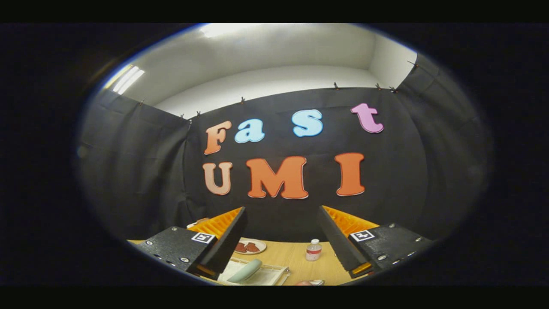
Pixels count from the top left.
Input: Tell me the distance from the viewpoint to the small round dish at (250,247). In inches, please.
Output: Roughly 23.9 in from the viewpoint.
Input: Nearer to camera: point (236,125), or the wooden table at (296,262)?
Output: The wooden table at (296,262), it seems.
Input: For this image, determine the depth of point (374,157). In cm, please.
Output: It's roughly 63.4 cm from the lens.
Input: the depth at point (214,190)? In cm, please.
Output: Looks like 87.0 cm.
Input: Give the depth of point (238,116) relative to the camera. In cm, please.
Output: Depth: 90.8 cm.
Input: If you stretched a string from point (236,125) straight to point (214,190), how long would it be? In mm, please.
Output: Around 524 mm, point to point.
